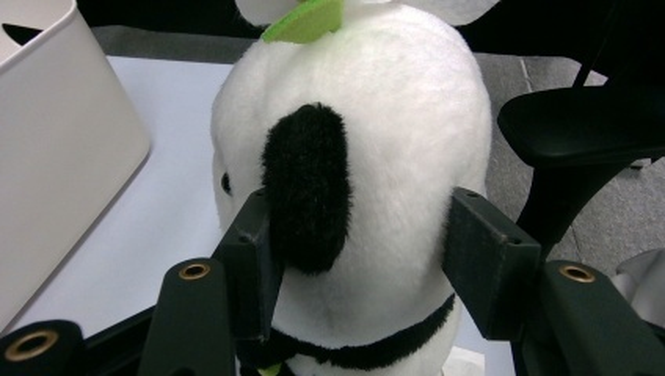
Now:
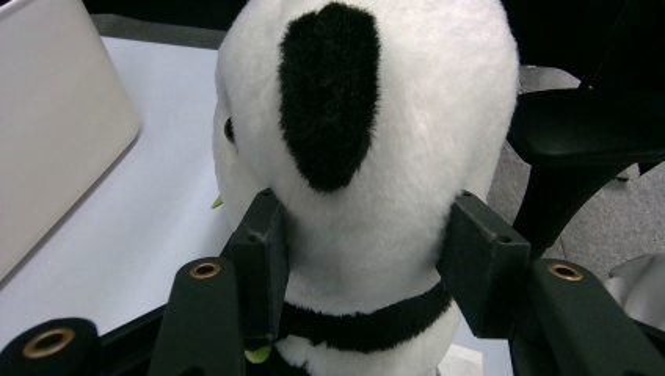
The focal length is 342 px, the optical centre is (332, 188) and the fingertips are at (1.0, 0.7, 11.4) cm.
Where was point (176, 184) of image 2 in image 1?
[187, 199]
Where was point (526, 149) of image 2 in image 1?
[527, 152]
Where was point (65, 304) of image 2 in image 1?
[87, 317]
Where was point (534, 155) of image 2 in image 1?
[534, 158]
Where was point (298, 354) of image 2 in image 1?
[306, 370]
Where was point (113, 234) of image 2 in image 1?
[130, 250]
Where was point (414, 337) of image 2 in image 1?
[412, 354]
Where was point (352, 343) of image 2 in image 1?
[354, 361]
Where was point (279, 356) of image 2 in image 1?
[289, 371]
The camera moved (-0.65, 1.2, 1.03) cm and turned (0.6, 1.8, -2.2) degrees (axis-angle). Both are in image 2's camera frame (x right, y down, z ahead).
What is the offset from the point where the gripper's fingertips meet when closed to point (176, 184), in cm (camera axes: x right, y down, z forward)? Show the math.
Match in image 1: (187, 199)
Lens distortion: small
With the camera's turn undone = (187, 199) rotated by (-0.6, -1.8, 2.2) degrees = (174, 197)
Shift in y = 197 - 184 = 13 px
Pixels from centre = 197 - 188 = 9 px
Depth = (focal length × move down - pixels from centre × move ahead) / shift = (342 × 1.2 - 9 × 1.03) / 13 = (410.4 - 9.27) / 13 = 401.13 / 13 = 30.9 cm
Right of the camera ≈ -14.2 cm
Down from the camera ≈ -0.4 cm
Offset = (right, down, depth) - fingertips = (-14.2, -0.4, 30.9) - (1.0, 0.7, 11.4) = (-15.2, -1.1, 19.5) cm
Between the fingers? no
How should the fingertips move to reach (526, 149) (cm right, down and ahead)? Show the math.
Match in image 1: (527, 152)
Lens distortion: small
With the camera's turn undone = (527, 152) rotated by (-0.6, -1.8, 2.2) degrees = (514, 163)
Shift in y = 163 - 149 = 14 px
Pixels from centre = 163 - 188 = -25 px
Depth = (focal length × move down - pixels from centre × move ahead) / shift = (342 × 1.2 - (-25) × 1.03) / 14 = (410.4 - (-25.75)) / 14 = 436.15 / 14 = 31.2 cm
Right of the camera ≈ 17.9 cm
Down from the camera ≈ -3.5 cm
Offset = (right, down, depth) - fingertips = (17.9, -3.5, 31.2) - (1.0, 0.7, 11.4) = (16.9, -4.2, 19.8) cm
Between the fingers? no
